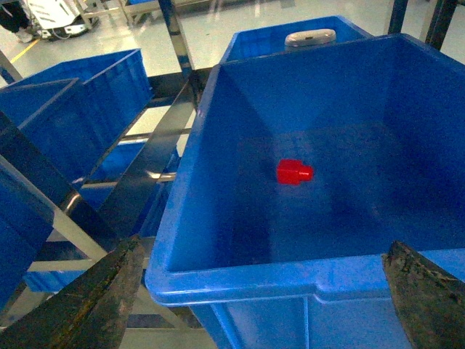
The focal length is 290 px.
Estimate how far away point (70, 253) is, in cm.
47.3
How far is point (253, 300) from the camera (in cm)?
18.4
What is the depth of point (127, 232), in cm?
50.8
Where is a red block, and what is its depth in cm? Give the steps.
Position in the image: (293, 172)
Edges: (276, 171), (313, 174)
Apparent size = sqrt((313 - 276)^2 + (174 - 171)^2) = 37 px
Physical size: about 6.3 cm
Depth = focal length * physical size / apparent size = 290 * 6.3 / 37 = 49.4 cm
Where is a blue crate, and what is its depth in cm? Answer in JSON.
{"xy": [240, 279], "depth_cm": 18.3}
